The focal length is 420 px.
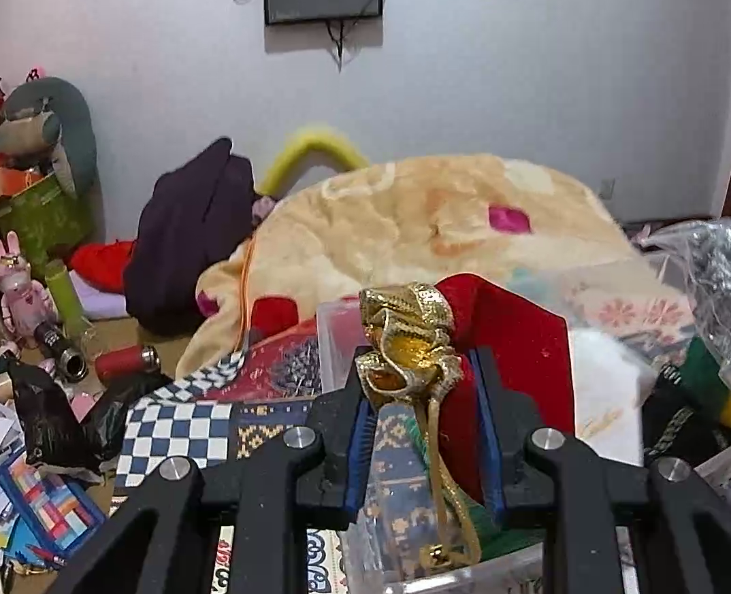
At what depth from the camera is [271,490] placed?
0.068 metres

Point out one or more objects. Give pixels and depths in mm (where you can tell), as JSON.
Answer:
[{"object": "clear box", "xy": [428, 550]}, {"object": "red pouch", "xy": [515, 353], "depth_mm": 127}, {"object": "clear bin", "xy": [461, 576]}]

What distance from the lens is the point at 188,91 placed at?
128.6 centimetres

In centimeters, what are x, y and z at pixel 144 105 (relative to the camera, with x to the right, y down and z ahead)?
(-85.2, -67.1, 128.6)

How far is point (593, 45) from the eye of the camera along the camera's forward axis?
1.272m

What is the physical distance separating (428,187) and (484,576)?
2.341ft

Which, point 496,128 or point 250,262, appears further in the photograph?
point 496,128

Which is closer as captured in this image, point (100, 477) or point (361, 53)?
point (100, 477)

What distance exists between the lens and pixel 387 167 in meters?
0.804

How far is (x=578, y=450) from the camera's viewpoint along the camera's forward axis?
0.228ft

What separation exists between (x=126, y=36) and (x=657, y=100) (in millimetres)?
2253

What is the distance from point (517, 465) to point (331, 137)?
4.905 feet

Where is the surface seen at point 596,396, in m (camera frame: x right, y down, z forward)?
(0.105, 0.049, 0.169)

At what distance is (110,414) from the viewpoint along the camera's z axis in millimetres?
539

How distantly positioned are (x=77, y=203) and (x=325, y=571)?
1630mm

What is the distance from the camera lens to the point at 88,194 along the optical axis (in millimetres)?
1399

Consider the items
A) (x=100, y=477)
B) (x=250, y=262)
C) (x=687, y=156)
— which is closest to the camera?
(x=100, y=477)

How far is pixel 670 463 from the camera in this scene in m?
0.060
